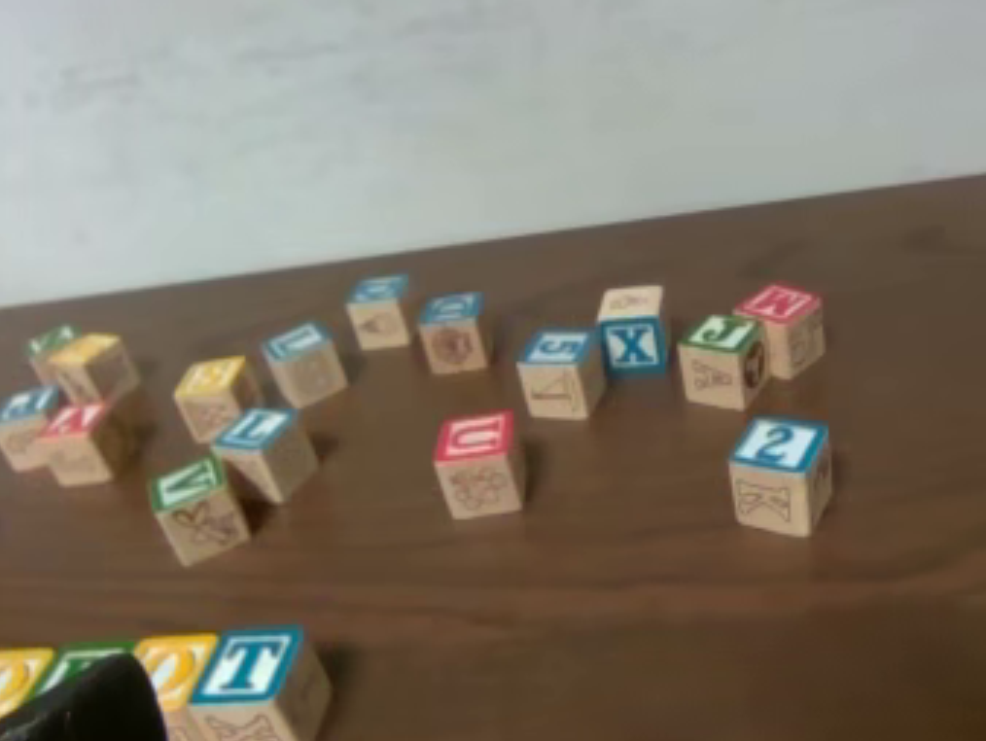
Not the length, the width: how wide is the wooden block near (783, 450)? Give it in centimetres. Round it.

4

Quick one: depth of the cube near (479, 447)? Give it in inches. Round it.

15

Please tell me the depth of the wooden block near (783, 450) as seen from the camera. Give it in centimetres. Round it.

34

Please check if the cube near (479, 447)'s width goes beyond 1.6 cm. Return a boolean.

true

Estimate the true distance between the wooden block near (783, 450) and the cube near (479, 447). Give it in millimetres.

121

